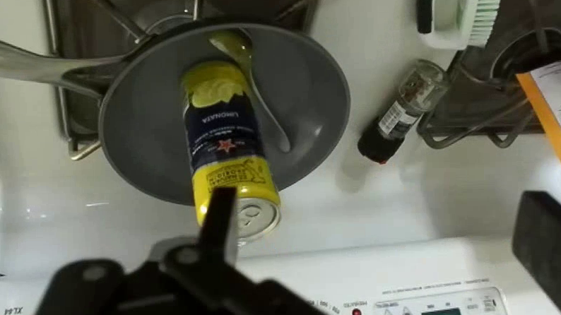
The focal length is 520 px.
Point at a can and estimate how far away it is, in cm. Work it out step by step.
Location: (229, 164)
Endpoints: (190, 162), (261, 143)
Size in the image = sqrt((261 - 190)**2 + (162 - 143)**2) = 73 px
Physical size ~ 5.1 cm
Distance from the camera = focal length * physical size / size in the image = 520 * 5.1 / 73 = 36.3 cm
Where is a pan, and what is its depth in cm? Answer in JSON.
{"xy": [131, 80], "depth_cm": 39.6}
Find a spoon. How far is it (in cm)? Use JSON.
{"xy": [232, 42], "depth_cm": 39.5}
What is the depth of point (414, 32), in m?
0.497
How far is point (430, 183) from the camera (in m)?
0.681
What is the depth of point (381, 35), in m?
0.491
